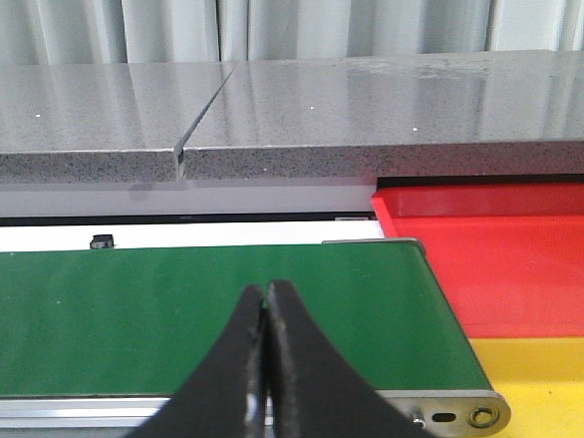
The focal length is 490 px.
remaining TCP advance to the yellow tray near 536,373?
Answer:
17.5 centimetres
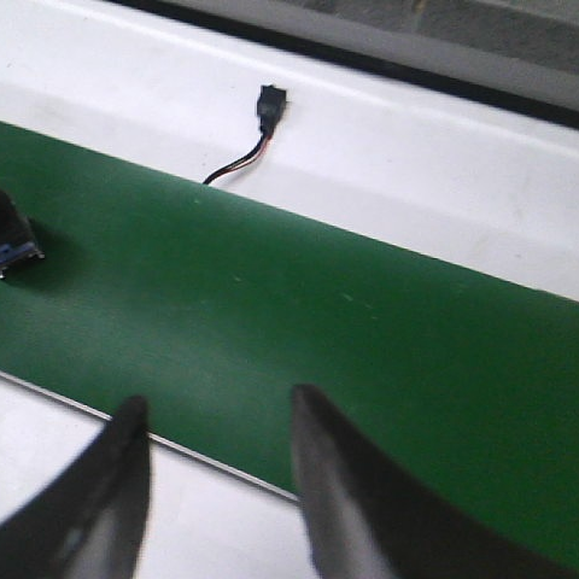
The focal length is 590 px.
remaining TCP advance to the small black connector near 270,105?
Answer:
36.5 centimetres
